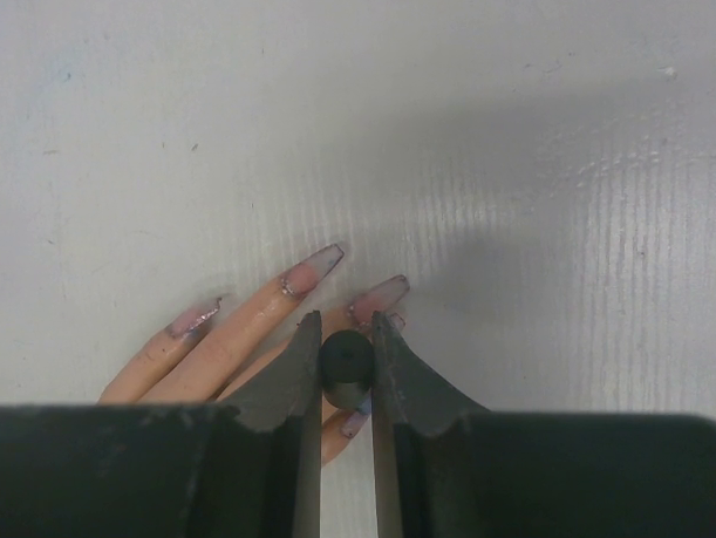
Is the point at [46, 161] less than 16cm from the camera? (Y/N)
N.
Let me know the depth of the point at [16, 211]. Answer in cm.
22.7cm.
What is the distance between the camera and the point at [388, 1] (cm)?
15.3cm.
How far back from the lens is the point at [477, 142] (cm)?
14.8cm.
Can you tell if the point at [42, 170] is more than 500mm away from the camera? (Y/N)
N.
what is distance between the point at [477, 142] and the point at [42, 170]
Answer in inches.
8.0in.
